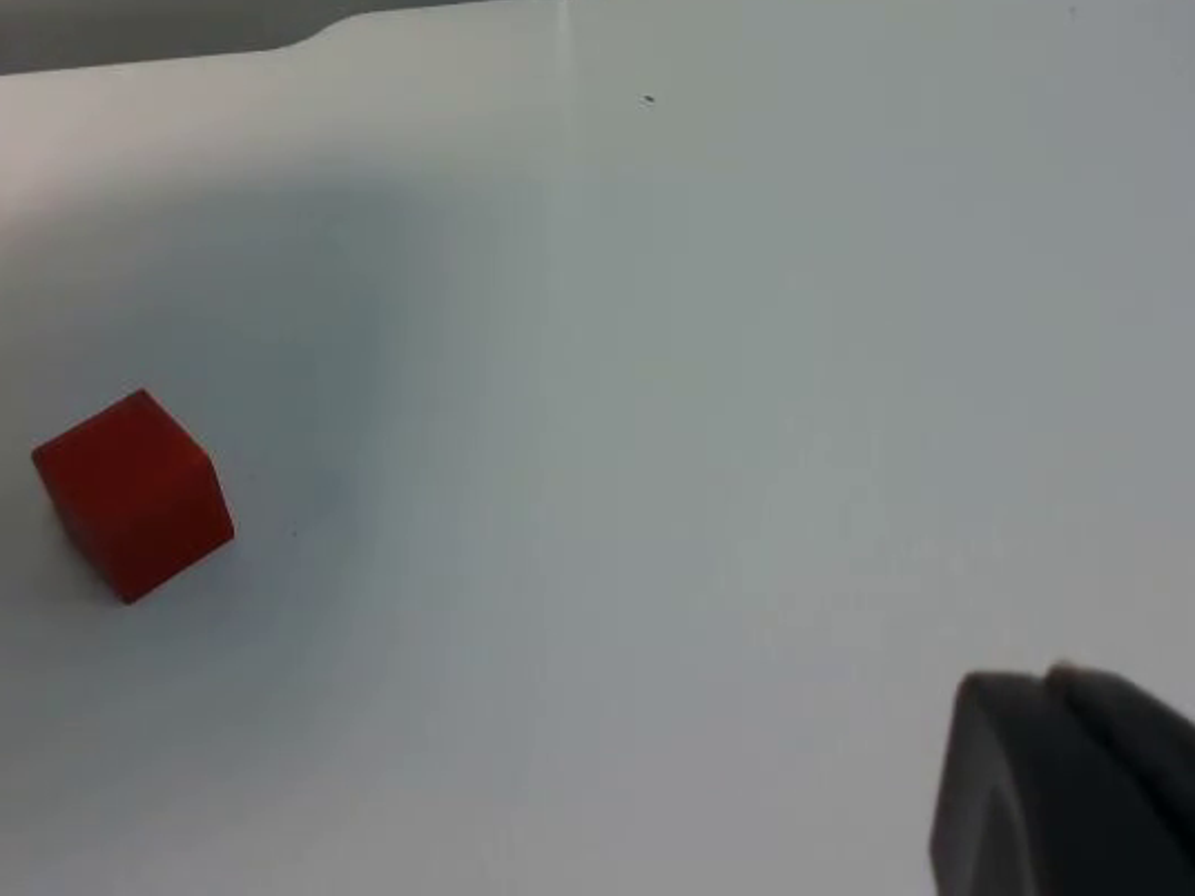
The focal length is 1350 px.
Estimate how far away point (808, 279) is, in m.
0.627
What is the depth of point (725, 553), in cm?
52.1
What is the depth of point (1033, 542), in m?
0.517
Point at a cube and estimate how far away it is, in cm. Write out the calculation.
Location: (134, 489)
Opposite edges: (93, 418), (179, 569)
Span in the image = sqrt((179 - 93)**2 + (569 - 418)**2) = 174 px
Actual span ~ 6.6 cm
Distance from the camera = focal length * actual span / span in the image = 1350 * 6.6 / 174 = 51.2 cm
